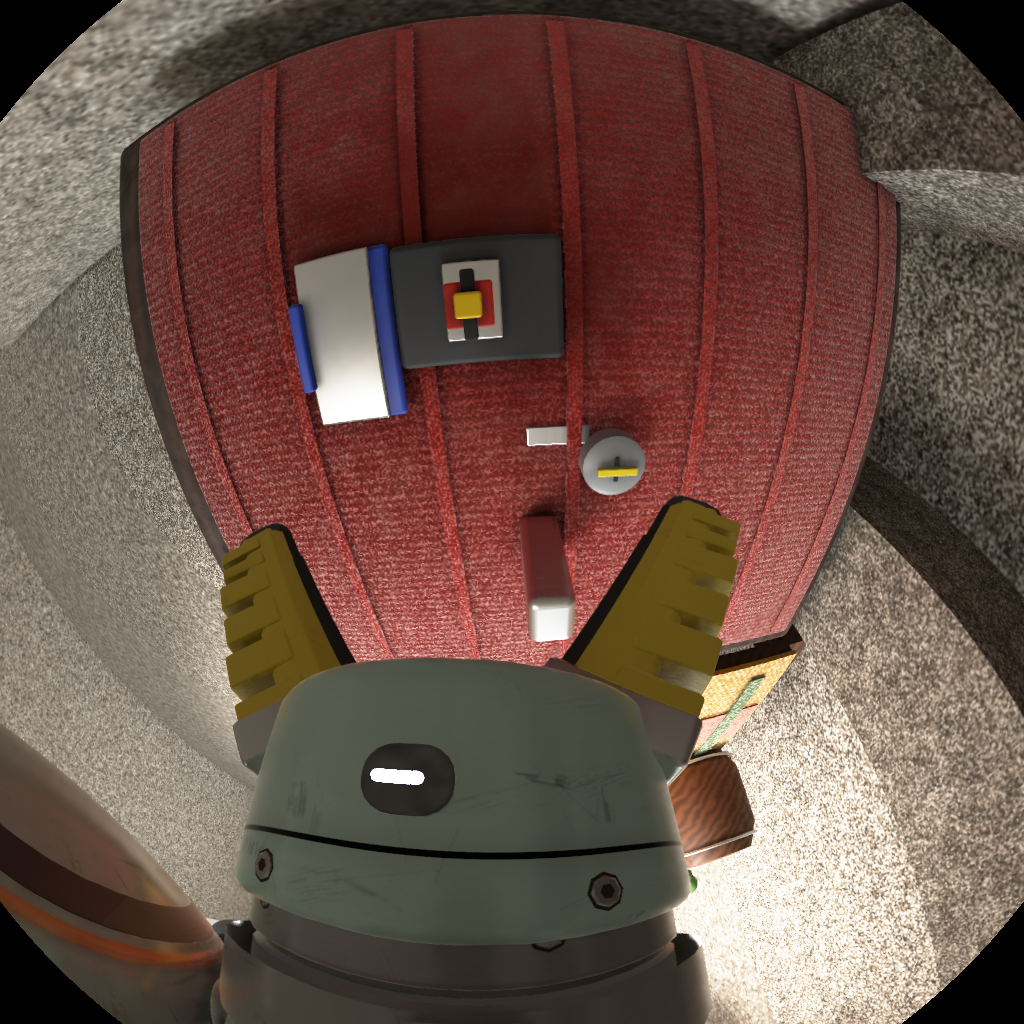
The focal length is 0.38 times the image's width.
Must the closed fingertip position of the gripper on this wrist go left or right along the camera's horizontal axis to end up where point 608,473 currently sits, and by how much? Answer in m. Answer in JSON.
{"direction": "right", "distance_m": 0.125}

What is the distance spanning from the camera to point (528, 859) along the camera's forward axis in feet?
0.08

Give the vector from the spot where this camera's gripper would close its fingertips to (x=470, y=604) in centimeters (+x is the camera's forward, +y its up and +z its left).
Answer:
(54.4, -14.9, 6.1)

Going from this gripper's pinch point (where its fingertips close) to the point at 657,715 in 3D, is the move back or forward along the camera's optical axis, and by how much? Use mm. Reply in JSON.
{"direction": "back", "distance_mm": 67}

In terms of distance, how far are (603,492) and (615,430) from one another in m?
0.08

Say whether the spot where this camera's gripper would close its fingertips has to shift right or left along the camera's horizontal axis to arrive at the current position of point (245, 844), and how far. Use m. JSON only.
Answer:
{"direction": "left", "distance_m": 0.021}

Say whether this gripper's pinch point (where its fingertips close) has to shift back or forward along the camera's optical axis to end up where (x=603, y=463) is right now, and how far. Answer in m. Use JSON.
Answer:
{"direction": "forward", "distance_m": 0.334}

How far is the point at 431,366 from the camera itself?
0.44 m

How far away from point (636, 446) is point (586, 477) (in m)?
0.07

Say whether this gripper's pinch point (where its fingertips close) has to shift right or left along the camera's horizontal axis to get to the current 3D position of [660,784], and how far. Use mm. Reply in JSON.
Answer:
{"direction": "right", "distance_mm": 32}

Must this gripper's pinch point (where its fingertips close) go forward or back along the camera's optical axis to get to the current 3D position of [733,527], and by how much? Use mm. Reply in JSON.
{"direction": "back", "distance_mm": 26}

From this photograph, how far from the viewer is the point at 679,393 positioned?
472 mm

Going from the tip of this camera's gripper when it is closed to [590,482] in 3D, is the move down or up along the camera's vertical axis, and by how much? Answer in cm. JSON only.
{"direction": "up", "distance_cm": 4.8}

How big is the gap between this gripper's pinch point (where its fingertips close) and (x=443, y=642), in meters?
0.66

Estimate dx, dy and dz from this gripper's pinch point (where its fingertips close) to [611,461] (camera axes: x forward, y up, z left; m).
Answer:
(0.333, 0.072, -0.131)

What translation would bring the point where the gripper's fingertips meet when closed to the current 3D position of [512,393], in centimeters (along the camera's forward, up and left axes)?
(35.2, 16.0, -1.2)

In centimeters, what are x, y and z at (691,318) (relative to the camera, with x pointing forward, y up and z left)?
(41.6, 24.7, -22.9)

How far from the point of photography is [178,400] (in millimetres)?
427

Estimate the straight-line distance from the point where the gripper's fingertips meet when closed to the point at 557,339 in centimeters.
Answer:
33.9

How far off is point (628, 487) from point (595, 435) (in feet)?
0.26
